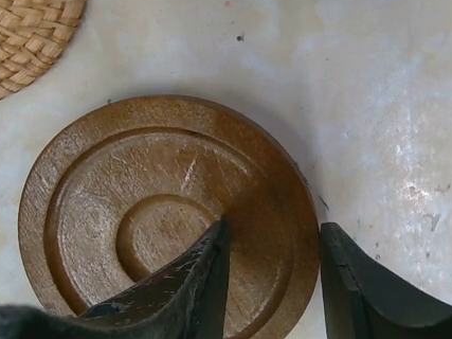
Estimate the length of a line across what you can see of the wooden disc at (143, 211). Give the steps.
Physical size ~ 10.5 cm
Endpoints: (31, 173), (317, 271)
Apparent size = sqrt((317 - 31)**2 + (271 - 173)**2) = 302 px
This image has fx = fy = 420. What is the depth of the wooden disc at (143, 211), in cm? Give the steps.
Distance from the camera = focal length * physical size / apparent size = 420 * 10.5 / 302 = 14.6 cm
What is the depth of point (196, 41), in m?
0.142
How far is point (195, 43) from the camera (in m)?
0.142
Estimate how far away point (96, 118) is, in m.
0.137
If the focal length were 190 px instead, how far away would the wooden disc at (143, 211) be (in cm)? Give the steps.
Distance from the camera = focal length * physical size / apparent size = 190 * 10.5 / 302 = 6.6 cm
